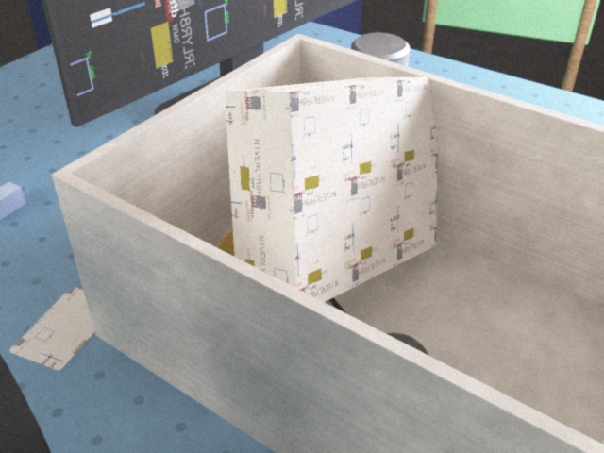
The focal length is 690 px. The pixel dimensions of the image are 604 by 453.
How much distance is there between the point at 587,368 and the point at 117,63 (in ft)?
1.74

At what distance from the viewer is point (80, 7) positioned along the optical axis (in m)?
0.65

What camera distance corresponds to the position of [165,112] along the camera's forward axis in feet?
1.85

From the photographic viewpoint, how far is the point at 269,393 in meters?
0.47

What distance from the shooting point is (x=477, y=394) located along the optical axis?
13.70 inches

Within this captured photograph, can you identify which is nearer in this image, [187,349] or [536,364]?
[187,349]

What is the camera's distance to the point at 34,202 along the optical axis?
29.59 inches

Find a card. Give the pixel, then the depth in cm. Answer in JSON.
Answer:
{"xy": [58, 332], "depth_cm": 60.5}

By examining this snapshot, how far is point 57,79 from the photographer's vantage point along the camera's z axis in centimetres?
97.2

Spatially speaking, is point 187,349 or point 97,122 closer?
point 187,349

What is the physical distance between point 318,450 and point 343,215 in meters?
0.17

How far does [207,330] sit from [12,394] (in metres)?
0.16

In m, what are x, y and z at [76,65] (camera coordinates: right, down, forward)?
(-0.220, -0.157, 0.678)

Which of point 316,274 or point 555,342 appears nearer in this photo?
point 316,274

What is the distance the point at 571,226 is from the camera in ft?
1.98

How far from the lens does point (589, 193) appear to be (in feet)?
1.90

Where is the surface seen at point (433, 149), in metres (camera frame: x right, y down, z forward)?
(0.121, -0.071, 0.638)

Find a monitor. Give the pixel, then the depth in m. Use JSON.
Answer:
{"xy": [159, 44], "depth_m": 0.744}

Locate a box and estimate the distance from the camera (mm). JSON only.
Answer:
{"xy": [332, 179], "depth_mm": 516}

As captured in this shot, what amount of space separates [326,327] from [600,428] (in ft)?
0.89
